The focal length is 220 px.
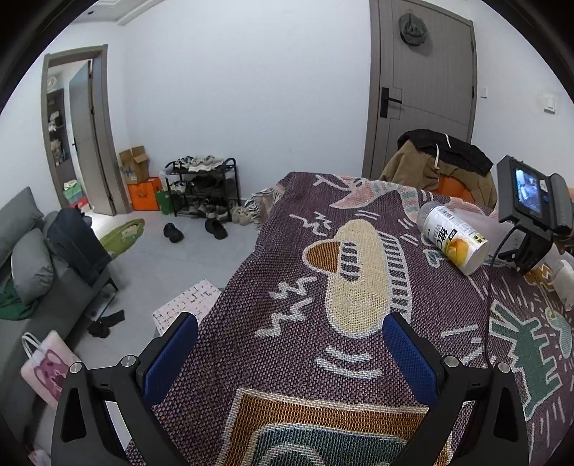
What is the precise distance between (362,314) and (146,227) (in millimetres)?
2110

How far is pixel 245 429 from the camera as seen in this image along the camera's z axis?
0.119 metres

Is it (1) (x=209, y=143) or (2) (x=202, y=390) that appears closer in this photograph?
(2) (x=202, y=390)

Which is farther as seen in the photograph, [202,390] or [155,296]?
[155,296]

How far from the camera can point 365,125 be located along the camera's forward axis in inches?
52.91

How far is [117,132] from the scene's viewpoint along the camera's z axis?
1553 mm

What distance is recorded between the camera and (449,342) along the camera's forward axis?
16.9cm

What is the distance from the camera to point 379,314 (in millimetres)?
206

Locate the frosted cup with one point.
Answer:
(483,224)

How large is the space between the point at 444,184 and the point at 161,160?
229.9 centimetres

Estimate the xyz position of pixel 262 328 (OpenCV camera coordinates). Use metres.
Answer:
(-0.024, 0.071, 0.187)

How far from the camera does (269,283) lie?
0.223 m

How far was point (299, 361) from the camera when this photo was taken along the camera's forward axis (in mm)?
169

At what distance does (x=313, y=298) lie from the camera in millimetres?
227

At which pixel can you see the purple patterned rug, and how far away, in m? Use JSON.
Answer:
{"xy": [359, 308], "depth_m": 0.215}

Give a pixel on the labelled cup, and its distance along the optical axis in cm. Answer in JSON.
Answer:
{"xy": [456, 242], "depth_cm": 24.3}

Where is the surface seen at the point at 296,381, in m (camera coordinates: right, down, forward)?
(0.006, 0.106, 0.154)

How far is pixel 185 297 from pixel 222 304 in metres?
0.517

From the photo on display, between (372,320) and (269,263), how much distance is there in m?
0.122

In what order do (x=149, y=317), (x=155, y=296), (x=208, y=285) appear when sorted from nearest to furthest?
1. (x=208, y=285)
2. (x=149, y=317)
3. (x=155, y=296)
